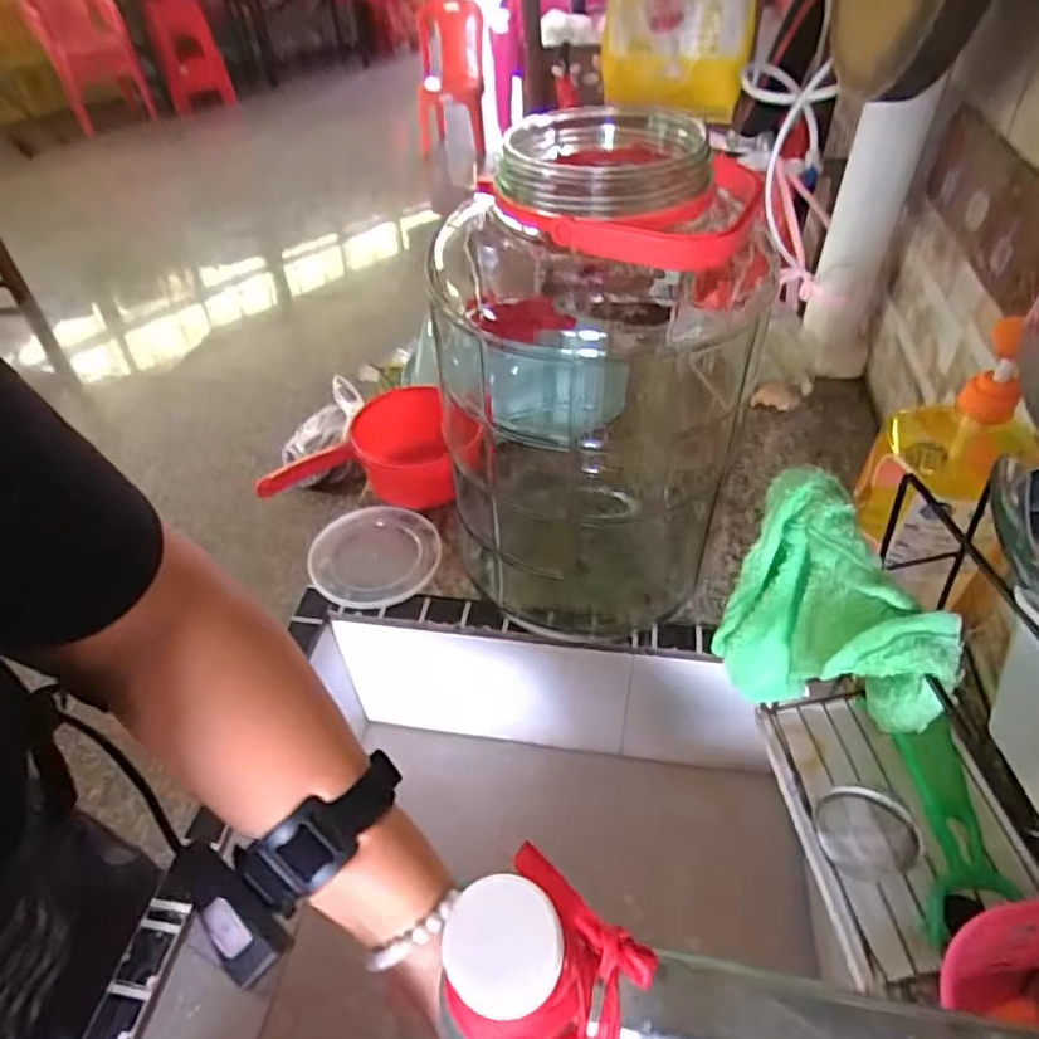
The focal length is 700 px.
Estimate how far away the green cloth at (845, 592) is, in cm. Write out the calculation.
Opposite edges: (727, 600), (958, 685)
Physical span ≈ 14.4 cm
Apparent span = √((958 - 727)² + (685 - 600)²) = 246 px
Depth = focal length × physical span / apparent span = 700 × 14.4 / 246 = 41.0 cm
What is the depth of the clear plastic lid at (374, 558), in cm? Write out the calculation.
Opposite edges: (307, 557), (441, 557)
Physical span ≈ 14.0 cm
Apparent span = 441 - 307 = 134 px
Depth = focal length × physical span / apparent span = 700 × 14.0 / 134 = 73.1 cm
